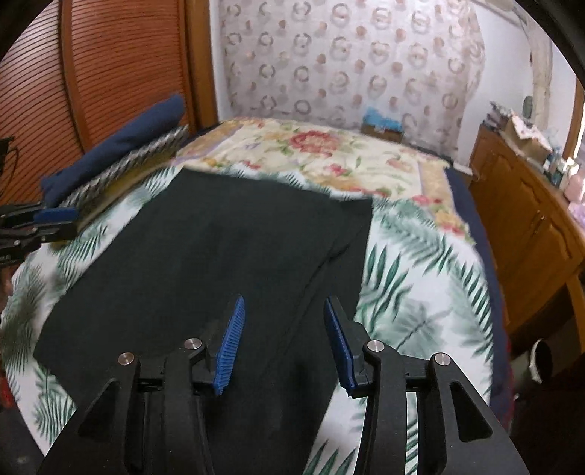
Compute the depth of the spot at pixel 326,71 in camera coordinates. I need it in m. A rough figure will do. 1.55 meters
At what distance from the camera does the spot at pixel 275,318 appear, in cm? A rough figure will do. 18 centimeters
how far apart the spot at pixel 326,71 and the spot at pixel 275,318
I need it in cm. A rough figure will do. 201 centimeters
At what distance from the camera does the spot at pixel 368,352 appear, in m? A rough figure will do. 0.07 meters
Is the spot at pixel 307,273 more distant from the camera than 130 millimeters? yes
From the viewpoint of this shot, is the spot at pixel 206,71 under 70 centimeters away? no
